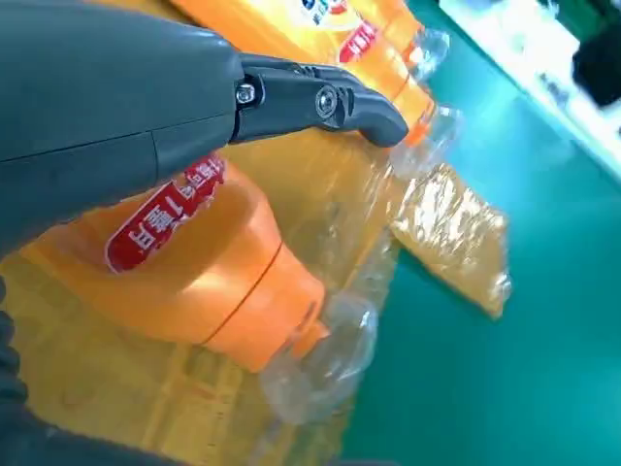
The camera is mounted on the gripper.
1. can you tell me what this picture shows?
a dark robot gripper finger reaches over orange bottles with clear caps lying on a yellowish surface, with a shiny gold-colored packet on the green area beside them.
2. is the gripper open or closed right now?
it looks open, since the finger in view isn't pressed against another one.
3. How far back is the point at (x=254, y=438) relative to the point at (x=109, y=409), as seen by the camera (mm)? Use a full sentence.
Along the optical axis, the point at (x=254, y=438) lies beyond the point at (x=109, y=409) by 29 mm.
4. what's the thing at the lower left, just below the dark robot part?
it's an orange bottle with a clear plastic cap and a red label with white writing.
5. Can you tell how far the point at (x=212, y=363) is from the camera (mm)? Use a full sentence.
The point at (x=212, y=363) has a depth from the camera of 196 mm.
